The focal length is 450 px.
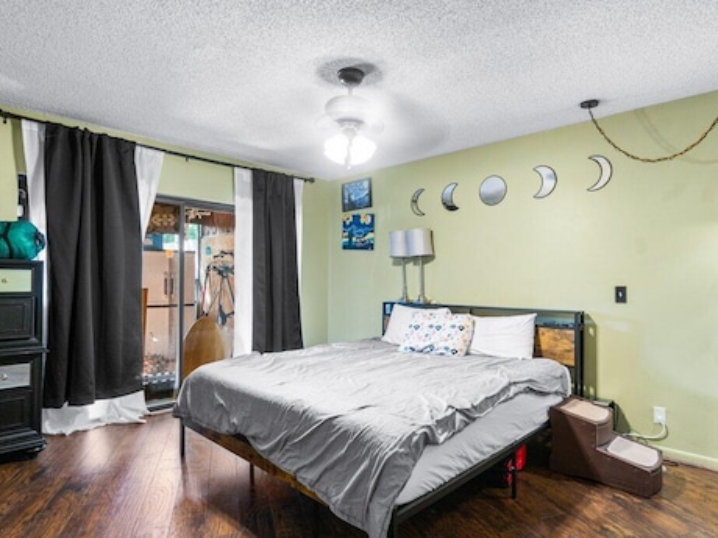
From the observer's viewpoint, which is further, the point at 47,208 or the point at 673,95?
the point at 47,208

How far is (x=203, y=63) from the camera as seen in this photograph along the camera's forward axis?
273 cm

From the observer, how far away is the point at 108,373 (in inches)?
148

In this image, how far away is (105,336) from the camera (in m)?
3.76

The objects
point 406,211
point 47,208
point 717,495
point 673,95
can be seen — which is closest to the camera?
point 717,495

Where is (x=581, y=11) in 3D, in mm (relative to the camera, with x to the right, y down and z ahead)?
(1042, -1196, 2122)

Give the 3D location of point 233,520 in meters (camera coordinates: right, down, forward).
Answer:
(-0.63, 1.27, 2.27)

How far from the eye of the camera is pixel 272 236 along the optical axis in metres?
4.80

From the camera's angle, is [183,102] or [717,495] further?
[183,102]

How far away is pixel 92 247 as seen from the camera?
377cm

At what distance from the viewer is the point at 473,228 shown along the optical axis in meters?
4.06

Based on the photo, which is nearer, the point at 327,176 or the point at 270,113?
the point at 270,113

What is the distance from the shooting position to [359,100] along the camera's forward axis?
9.17 feet

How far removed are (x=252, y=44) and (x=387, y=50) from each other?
72 cm

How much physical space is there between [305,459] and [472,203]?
2819 millimetres

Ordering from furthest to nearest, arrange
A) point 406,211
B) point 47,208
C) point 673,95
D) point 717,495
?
point 406,211 → point 47,208 → point 673,95 → point 717,495

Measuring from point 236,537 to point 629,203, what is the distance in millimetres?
3202

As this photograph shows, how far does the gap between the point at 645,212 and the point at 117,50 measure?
11.2 ft

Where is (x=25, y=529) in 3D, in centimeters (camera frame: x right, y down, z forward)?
(-159, 125, 222)

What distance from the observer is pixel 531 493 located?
8.13ft

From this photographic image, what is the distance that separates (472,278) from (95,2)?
3168mm

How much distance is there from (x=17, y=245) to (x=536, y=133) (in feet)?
12.6

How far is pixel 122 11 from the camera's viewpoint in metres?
2.27
